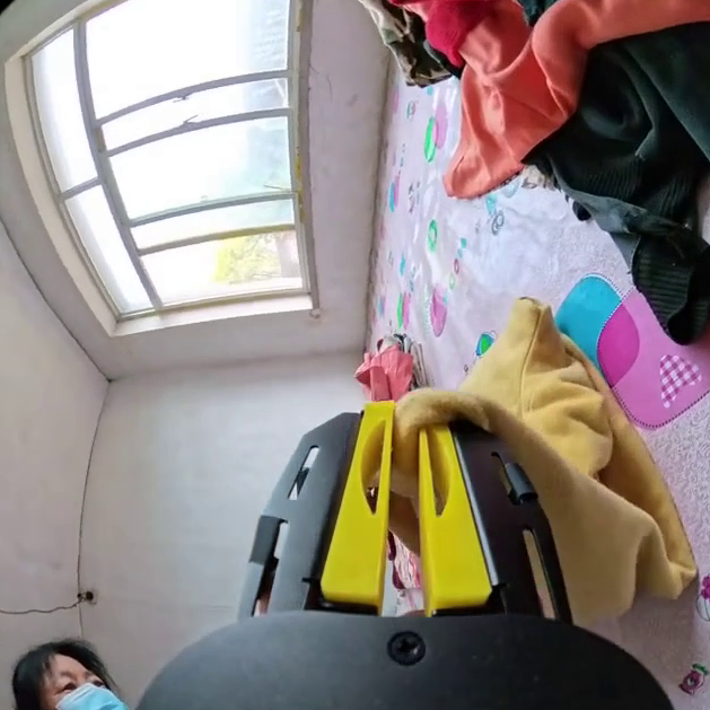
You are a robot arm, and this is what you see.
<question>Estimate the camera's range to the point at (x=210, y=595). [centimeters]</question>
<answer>208.4</answer>
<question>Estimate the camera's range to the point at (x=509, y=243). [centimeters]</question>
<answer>58.6</answer>
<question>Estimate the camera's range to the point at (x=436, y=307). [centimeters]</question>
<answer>108.7</answer>
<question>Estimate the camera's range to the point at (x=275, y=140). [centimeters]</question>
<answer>221.6</answer>
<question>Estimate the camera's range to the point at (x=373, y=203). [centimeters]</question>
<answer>245.1</answer>
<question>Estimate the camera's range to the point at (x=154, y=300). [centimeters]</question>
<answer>314.5</answer>
